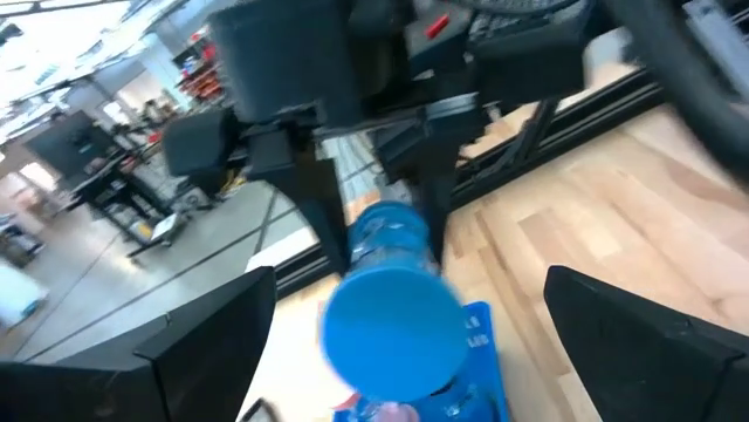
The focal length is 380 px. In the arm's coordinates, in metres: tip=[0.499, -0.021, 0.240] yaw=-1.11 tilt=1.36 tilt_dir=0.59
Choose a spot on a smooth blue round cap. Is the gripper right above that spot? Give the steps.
Smooth blue round cap: at (393, 317)
Going straight down, the gripper lands at: (413, 280)
Gap right in the picture ~ -0.008 m
Gap up in the picture ~ -0.008 m
Picture right, in the arm's axes = (cos(yaw), sin(yaw)) = (cos(-1.11), sin(-1.11)) = (0.445, -0.896)
Picture up, in the arm's axes = (-sin(yaw), cos(yaw)) = (0.896, 0.445)
Move = gap right * picture right + gap up * picture up = -0.008 * (0.445, -0.896) + (-0.008) * (0.896, 0.445) = (-0.011, 0.004) m
Target = tip + move = (0.499, -0.021) + (-0.011, 0.004) = (0.488, -0.017) m
Distance to move = sqrt((-0.011)**2 + 0.004**2) = 0.012 m
Lined up (within 0.02 m)? 0.012 < 0.02, so yes
